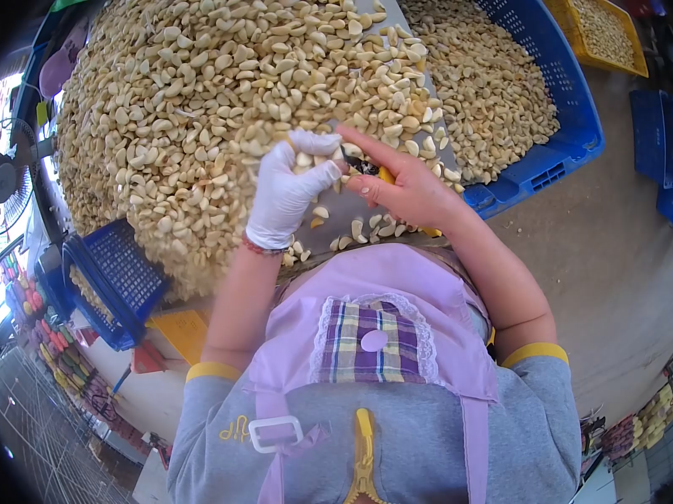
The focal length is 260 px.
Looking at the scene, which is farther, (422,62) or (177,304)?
(177,304)

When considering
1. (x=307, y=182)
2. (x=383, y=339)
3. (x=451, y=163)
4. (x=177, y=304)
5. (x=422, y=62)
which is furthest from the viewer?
(x=177, y=304)

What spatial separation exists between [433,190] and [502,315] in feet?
0.60

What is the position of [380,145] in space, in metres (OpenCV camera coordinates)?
(0.042, -0.104, 0.235)

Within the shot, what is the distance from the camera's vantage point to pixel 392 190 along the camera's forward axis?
0.24m

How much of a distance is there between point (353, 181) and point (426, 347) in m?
0.16

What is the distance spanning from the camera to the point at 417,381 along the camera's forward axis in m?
0.14

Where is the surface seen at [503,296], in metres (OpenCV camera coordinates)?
(0.198, 0.053, 0.257)

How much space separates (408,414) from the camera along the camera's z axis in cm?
15.3

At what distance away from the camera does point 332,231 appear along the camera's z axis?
0.43 m

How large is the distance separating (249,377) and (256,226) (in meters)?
0.15

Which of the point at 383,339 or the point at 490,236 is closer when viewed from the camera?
the point at 383,339

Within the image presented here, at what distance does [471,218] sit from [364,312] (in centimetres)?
15.0

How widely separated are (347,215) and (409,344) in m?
0.28

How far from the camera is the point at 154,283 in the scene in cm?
41.1

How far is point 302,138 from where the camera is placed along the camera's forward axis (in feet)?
0.77

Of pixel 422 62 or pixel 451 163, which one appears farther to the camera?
pixel 451 163

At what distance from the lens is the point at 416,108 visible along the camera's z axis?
29.4 cm

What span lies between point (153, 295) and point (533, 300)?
61.5 cm

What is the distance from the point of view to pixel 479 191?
0.45 metres

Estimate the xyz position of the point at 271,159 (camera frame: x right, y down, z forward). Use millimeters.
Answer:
(-66, -92, 241)

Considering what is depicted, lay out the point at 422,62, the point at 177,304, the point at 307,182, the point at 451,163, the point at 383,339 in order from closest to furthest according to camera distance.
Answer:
1. the point at 383,339
2. the point at 307,182
3. the point at 422,62
4. the point at 451,163
5. the point at 177,304

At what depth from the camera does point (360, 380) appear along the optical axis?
5.84 inches
